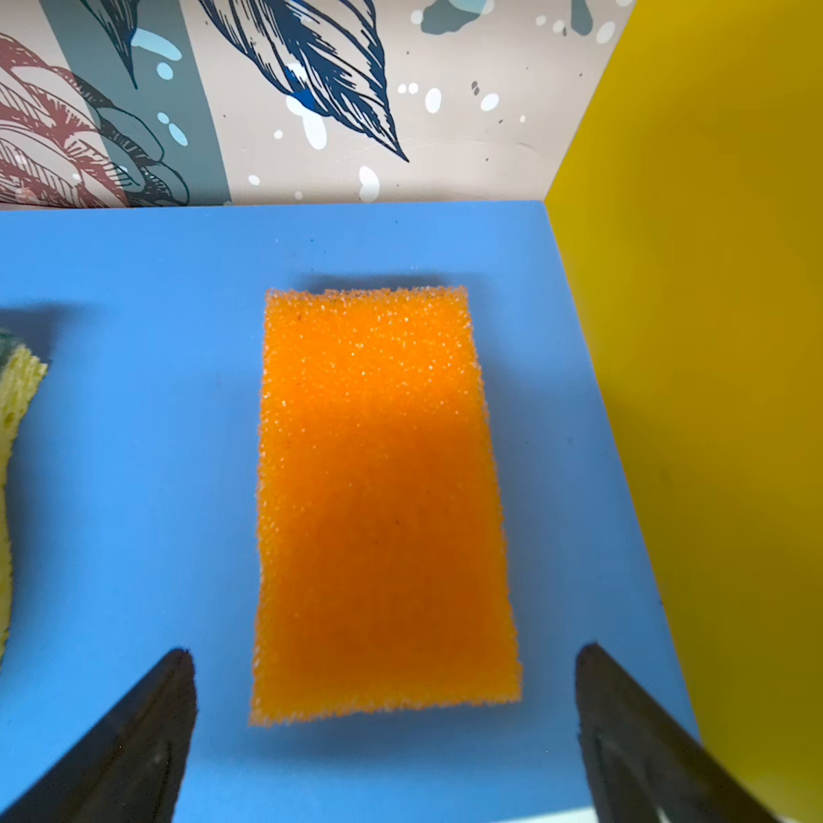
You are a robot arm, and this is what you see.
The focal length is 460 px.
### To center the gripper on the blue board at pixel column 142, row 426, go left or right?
Left

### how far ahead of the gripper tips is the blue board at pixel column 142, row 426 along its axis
7.2 cm

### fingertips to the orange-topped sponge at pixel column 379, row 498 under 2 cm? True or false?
False

